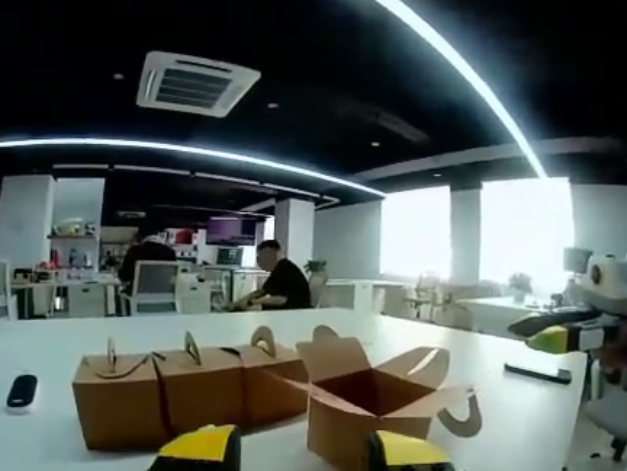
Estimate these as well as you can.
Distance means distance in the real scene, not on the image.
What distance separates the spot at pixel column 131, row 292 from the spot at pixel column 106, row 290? About 0.51 m
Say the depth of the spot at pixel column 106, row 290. About 2.57 m
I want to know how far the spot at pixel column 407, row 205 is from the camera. About 5.18 m
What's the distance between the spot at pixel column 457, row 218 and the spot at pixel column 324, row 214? About 2.73 m
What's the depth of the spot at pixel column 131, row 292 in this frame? About 2.36 m
